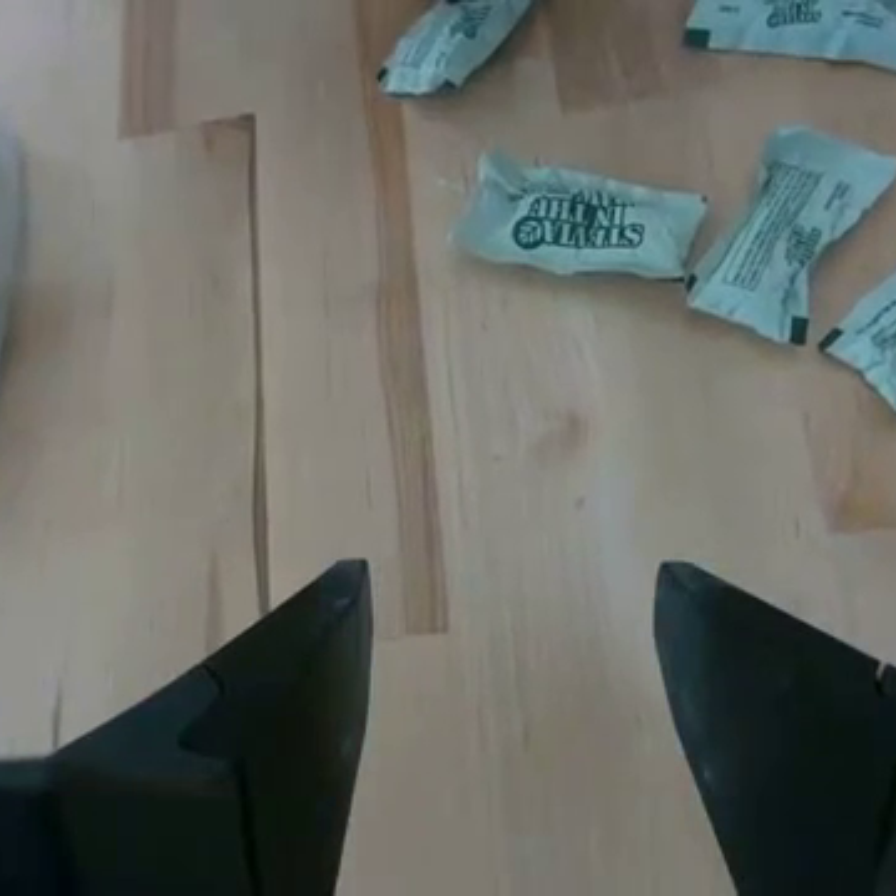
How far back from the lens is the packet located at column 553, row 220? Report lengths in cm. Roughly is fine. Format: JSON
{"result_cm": 20}

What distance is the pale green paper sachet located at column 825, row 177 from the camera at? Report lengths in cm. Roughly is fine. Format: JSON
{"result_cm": 20}

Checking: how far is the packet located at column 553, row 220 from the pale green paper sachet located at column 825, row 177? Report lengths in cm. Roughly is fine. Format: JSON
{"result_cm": 7}

